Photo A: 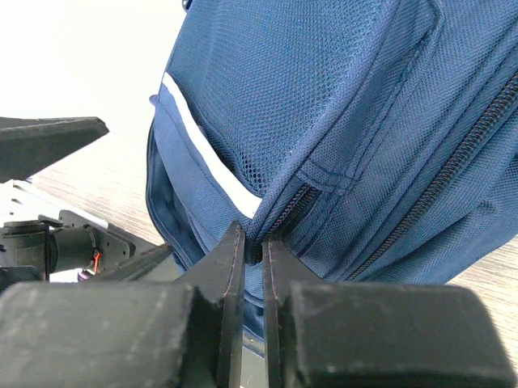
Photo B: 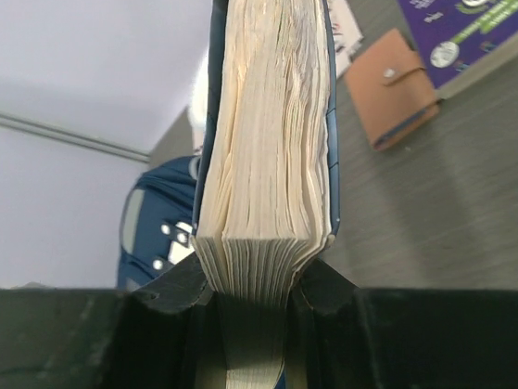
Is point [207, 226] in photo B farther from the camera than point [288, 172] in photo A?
No
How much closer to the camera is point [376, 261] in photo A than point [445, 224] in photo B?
142 mm
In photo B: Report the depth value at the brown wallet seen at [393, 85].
348 mm
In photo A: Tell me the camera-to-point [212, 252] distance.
105 mm
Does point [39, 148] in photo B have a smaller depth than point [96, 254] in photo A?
No
